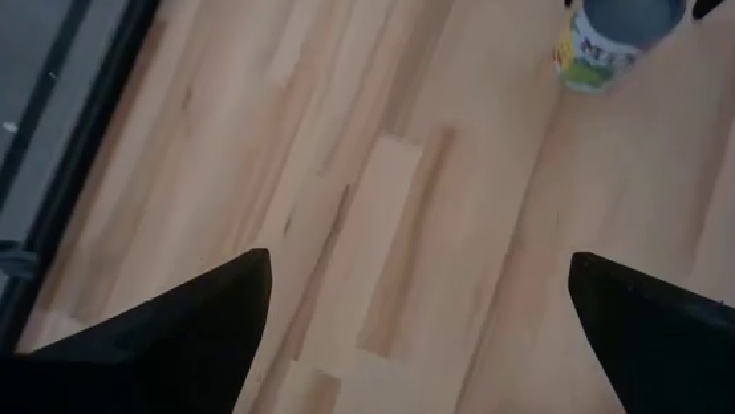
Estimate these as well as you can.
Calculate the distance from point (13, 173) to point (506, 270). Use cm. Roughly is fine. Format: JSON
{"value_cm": 45}
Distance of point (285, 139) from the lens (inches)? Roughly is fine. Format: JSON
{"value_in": 15}
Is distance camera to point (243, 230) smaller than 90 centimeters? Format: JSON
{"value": true}
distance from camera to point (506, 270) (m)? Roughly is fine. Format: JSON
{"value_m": 0.35}
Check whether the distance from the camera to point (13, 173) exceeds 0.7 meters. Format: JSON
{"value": false}
